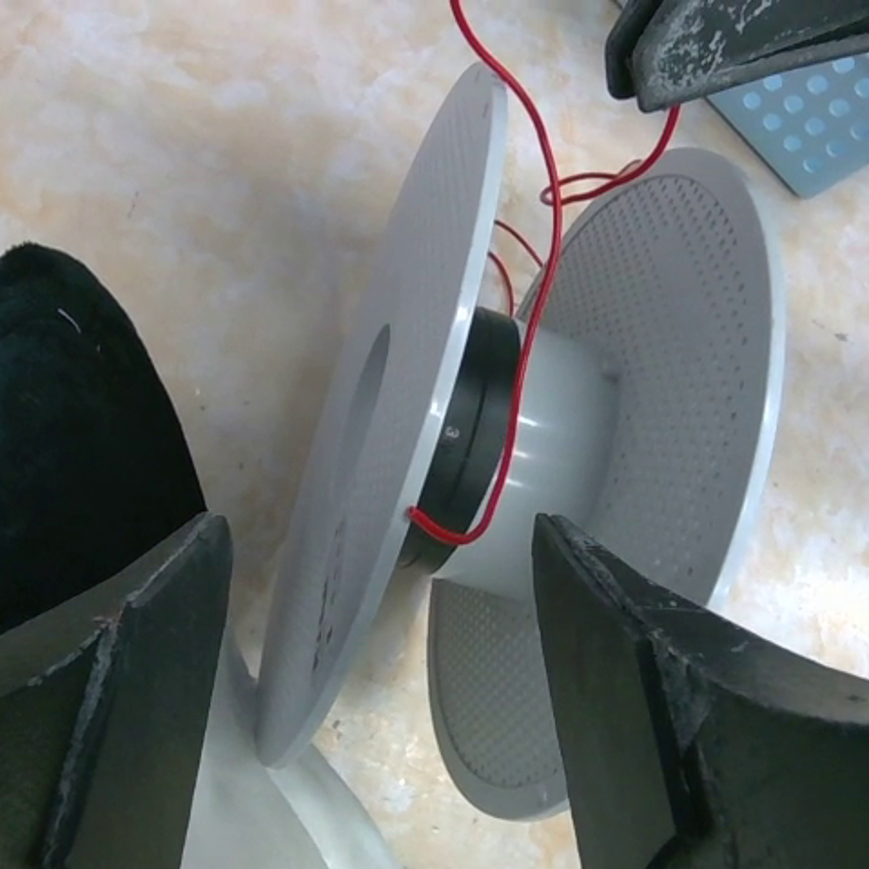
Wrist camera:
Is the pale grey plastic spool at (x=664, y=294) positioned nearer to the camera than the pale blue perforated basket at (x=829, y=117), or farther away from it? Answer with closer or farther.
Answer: closer
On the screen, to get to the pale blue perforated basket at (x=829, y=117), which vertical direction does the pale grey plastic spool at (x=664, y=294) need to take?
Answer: up
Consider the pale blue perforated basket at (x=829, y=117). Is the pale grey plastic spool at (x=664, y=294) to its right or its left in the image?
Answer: left
